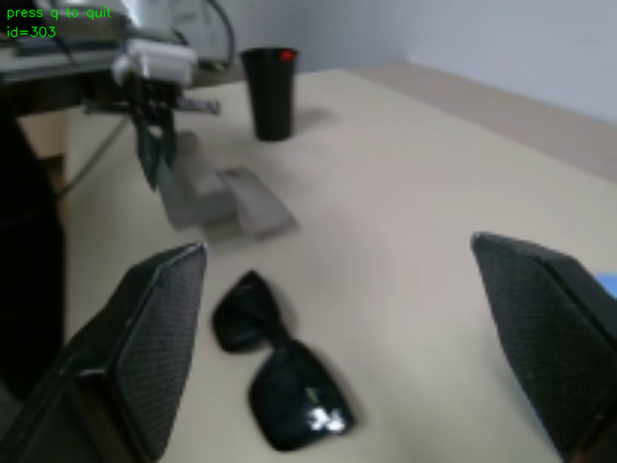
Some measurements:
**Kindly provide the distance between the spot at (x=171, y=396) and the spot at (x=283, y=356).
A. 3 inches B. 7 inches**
B. 7 inches

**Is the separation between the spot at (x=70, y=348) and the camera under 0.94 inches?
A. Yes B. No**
B. No

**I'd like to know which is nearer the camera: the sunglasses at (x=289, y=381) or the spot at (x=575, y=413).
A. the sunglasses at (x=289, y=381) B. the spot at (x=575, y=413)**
B. the spot at (x=575, y=413)

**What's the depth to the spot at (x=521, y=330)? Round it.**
3 inches

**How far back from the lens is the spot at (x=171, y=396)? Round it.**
3 inches

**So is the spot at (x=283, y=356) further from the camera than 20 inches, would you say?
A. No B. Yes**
A. No

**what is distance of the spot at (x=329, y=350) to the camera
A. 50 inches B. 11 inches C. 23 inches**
B. 11 inches

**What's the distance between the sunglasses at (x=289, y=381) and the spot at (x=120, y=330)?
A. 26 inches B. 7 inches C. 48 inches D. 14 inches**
B. 7 inches

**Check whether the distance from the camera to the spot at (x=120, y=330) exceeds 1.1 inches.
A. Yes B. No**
A. Yes

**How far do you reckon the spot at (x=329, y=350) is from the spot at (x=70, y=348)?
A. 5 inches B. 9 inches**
B. 9 inches

